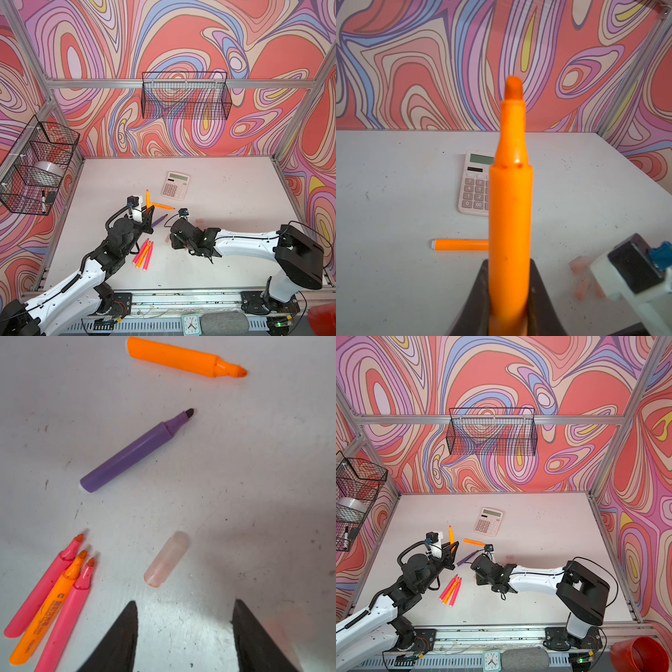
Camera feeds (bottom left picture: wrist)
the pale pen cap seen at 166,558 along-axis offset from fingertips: 2.3 inches
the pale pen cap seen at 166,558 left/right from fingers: 0.4 inches to the left
